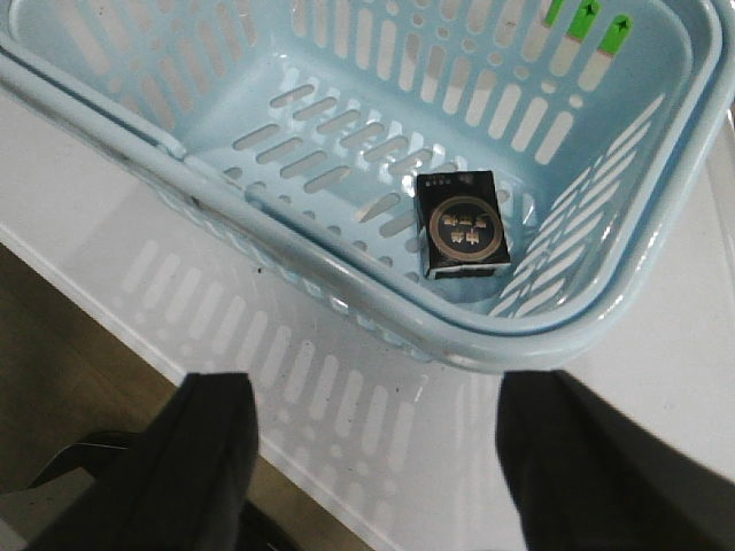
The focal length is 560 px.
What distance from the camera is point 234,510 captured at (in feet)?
0.310

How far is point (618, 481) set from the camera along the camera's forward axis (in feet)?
0.262

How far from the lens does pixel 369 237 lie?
407 mm

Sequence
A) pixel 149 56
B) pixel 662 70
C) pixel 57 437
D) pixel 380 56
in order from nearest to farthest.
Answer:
pixel 662 70 → pixel 149 56 → pixel 380 56 → pixel 57 437

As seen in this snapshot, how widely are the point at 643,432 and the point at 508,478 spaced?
0.091ft

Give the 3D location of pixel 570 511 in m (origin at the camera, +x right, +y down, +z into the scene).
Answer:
(0.028, 0.034, 0.077)

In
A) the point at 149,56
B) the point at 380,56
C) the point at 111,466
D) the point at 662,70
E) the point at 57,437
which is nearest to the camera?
the point at 111,466

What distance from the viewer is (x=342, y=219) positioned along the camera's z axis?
1.350 ft

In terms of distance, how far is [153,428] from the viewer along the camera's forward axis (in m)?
0.093

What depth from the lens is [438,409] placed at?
37.0 cm

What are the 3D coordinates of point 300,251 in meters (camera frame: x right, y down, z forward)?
(-0.023, -0.004, 0.207)

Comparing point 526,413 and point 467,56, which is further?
point 467,56

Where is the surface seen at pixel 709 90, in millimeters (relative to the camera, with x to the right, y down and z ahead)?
(147, -73, 243)

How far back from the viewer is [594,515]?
7.6 centimetres

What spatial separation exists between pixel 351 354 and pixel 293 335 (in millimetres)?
42

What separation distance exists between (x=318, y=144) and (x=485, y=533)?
0.955ft

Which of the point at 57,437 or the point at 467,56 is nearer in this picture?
the point at 467,56

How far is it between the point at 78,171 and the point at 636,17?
1.247ft

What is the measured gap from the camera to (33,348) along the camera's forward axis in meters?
1.155

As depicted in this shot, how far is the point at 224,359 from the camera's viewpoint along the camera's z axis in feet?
1.237

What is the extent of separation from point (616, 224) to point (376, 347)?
0.201 m

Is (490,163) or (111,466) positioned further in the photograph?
(490,163)

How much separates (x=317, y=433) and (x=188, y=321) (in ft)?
0.378
